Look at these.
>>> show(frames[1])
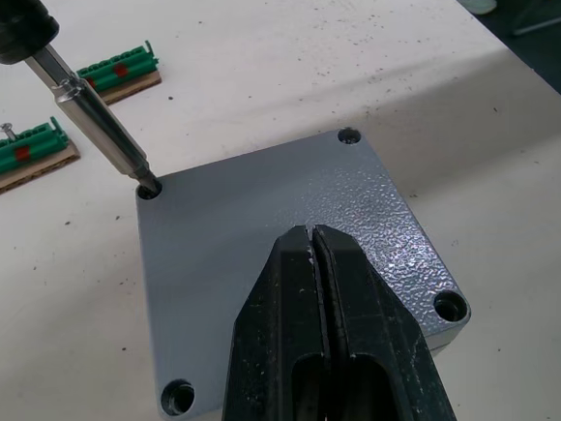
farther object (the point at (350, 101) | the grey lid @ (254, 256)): the point at (350, 101)
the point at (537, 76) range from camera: 22 centimeters
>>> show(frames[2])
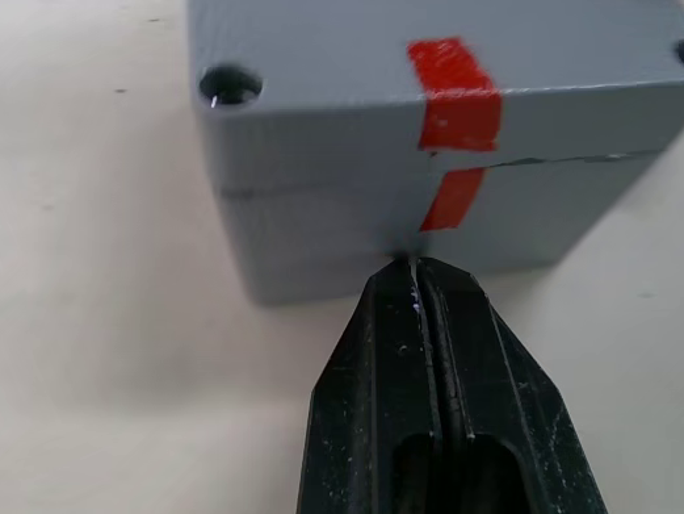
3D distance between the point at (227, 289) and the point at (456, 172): 5 centimeters
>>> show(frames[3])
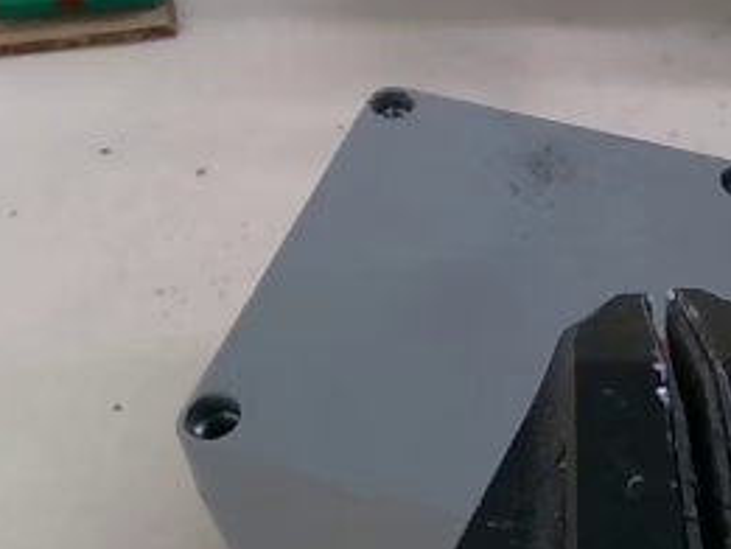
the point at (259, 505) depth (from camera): 16 centimeters
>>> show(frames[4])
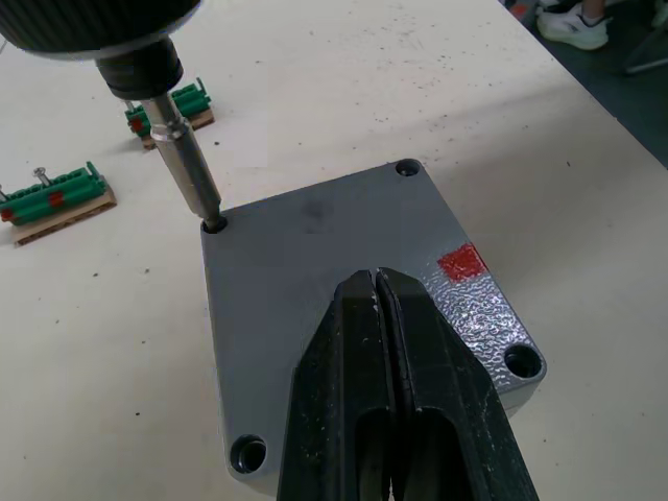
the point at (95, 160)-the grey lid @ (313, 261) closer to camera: the grey lid @ (313, 261)
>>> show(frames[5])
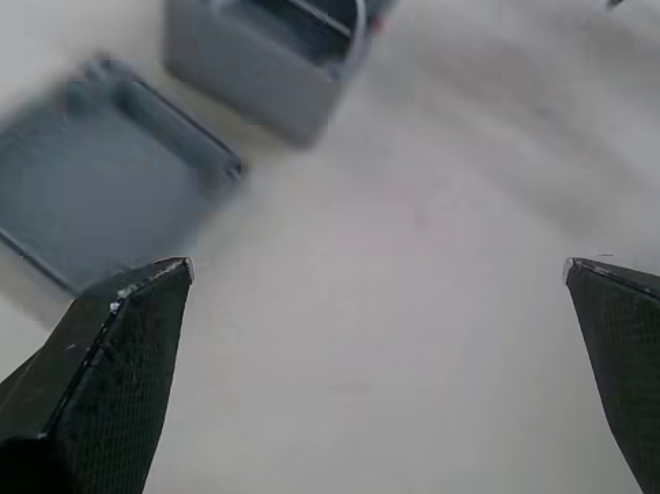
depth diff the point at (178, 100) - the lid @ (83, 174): 3 centimeters
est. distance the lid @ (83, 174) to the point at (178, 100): 5 centimeters
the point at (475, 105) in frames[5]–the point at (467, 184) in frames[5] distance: 5 centimeters
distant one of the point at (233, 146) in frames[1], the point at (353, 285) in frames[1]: the point at (233, 146) in frames[1]
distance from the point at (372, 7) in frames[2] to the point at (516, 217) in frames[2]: 4 centimeters
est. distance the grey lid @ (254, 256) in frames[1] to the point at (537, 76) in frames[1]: 21 centimeters
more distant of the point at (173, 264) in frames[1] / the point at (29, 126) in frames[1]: the point at (29, 126) in frames[1]
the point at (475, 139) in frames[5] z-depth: 25 centimeters
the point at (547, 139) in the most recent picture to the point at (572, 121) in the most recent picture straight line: 3 centimeters
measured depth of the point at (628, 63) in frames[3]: 27 centimeters
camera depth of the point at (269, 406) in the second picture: 10 centimeters
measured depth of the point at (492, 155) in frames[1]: 19 centimeters
